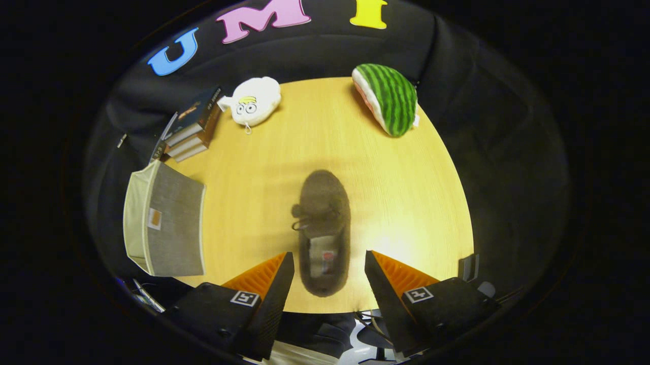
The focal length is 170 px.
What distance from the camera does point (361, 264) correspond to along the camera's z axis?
27.4 cm

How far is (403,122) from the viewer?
32.2 cm

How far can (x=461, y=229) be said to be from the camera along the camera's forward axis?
0.271m

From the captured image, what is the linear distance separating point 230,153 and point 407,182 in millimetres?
457

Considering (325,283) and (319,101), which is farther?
(319,101)

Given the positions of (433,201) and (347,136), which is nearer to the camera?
(433,201)

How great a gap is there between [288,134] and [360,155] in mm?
196

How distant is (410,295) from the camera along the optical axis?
6.3 cm

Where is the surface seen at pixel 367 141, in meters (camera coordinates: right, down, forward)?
(0.091, -0.131, 0.375)

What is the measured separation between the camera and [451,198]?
301mm

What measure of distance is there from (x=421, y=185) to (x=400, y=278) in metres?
0.285

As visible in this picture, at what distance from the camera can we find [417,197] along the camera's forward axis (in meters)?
0.311

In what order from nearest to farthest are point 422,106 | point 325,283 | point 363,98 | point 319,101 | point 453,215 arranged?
point 325,283 < point 453,215 < point 363,98 < point 319,101 < point 422,106

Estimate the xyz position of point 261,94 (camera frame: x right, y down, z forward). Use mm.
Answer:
(-186, -300, 359)

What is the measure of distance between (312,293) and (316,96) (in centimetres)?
61.0

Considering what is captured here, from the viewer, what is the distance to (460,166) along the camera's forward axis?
1.143 ft

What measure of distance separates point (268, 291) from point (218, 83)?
0.909 meters

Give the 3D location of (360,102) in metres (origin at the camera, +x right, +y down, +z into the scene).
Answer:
(0.095, -0.304, 0.437)

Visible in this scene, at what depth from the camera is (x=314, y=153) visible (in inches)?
14.59

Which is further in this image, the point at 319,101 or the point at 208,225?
the point at 319,101

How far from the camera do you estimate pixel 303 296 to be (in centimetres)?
25.7

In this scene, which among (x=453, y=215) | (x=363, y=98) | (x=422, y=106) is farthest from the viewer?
(x=422, y=106)

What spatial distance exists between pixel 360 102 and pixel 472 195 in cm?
43.7
